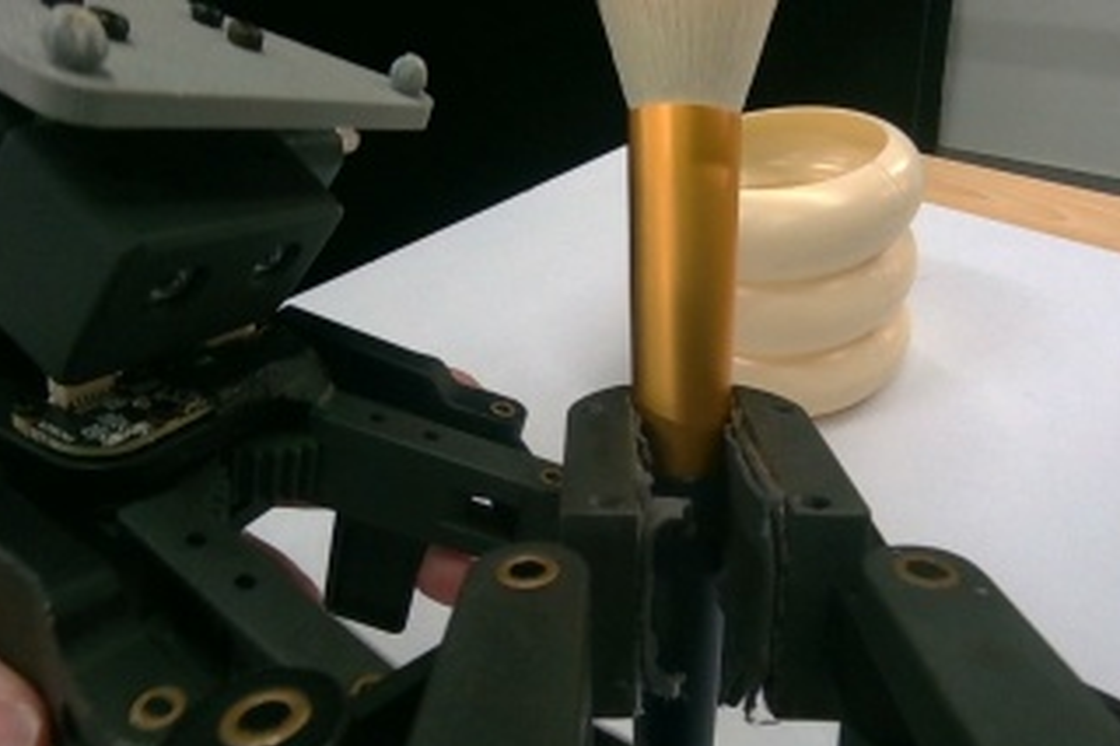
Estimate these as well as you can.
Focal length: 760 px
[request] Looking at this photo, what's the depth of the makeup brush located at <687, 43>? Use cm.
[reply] 8.2 cm
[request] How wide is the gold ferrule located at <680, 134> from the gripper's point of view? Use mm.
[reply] 12 mm
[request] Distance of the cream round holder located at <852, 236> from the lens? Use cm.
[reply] 25.7 cm
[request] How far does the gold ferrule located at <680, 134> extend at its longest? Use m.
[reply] 0.043 m
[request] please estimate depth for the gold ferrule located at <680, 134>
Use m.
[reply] 0.085 m
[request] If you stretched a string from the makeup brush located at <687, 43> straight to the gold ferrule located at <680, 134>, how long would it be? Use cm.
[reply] 0.9 cm
